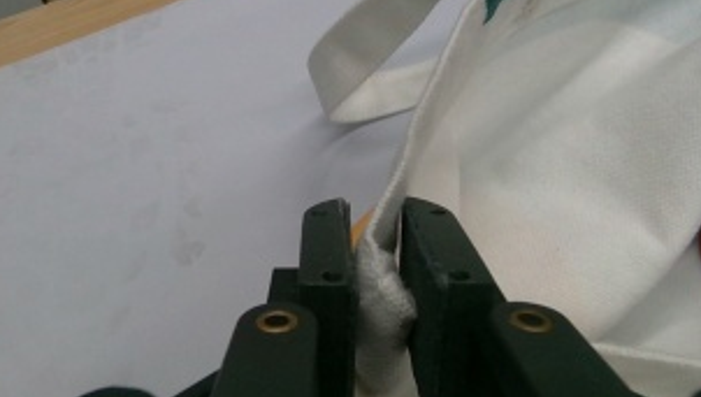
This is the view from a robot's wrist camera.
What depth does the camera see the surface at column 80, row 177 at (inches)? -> ~8.9 in
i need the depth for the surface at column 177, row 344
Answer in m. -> ~0.177 m
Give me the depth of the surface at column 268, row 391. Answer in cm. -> ~5.9 cm
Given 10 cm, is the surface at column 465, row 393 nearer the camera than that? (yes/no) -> yes
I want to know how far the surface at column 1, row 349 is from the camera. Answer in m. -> ~0.178 m
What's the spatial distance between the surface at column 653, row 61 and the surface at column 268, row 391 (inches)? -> ~6.8 in
